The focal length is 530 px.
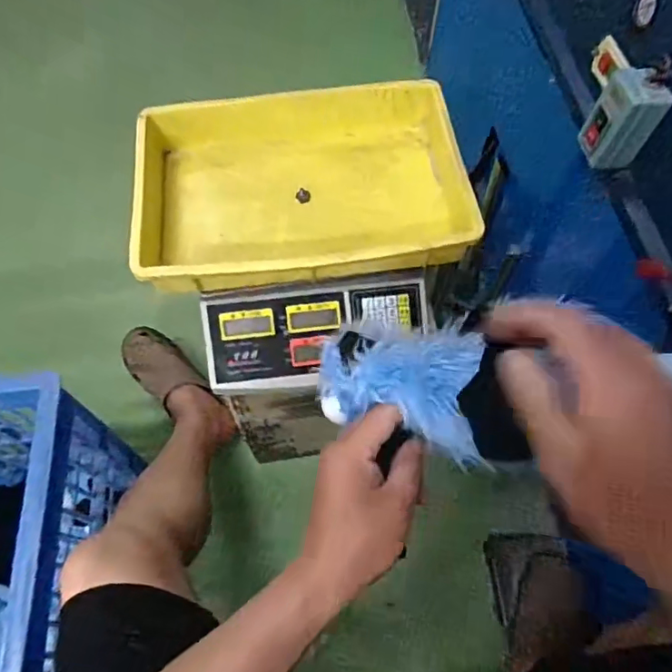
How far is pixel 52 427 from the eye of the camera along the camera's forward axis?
1.900 feet

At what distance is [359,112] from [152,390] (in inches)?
26.94

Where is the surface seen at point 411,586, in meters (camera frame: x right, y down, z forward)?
(0.129, 0.424, 0.892)

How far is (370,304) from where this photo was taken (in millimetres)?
618

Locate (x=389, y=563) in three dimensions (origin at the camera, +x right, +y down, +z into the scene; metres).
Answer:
(0.034, 0.145, 0.335)

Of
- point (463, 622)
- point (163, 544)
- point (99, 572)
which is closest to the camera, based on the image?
point (99, 572)

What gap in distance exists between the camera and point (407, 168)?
26.12 inches

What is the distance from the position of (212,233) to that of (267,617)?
1.403ft

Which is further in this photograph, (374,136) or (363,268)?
(374,136)

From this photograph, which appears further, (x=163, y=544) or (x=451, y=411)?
(x=163, y=544)

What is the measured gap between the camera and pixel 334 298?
0.617m

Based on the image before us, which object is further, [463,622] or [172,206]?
[463,622]

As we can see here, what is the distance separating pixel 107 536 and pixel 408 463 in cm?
38.4

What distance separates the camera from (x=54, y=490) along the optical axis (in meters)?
0.576

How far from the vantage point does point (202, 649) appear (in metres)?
0.323

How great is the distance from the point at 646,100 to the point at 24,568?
2.723 feet

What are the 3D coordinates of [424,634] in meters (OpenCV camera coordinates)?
(0.144, 0.485, 0.856)

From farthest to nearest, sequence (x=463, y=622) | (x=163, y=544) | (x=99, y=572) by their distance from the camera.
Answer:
(x=463, y=622)
(x=163, y=544)
(x=99, y=572)

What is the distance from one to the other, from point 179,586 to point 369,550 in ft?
1.064

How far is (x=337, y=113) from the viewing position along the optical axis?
0.665 meters

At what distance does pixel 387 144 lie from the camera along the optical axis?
2.214ft

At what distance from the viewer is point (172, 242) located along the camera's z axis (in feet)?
2.002

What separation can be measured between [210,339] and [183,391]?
1.251 feet
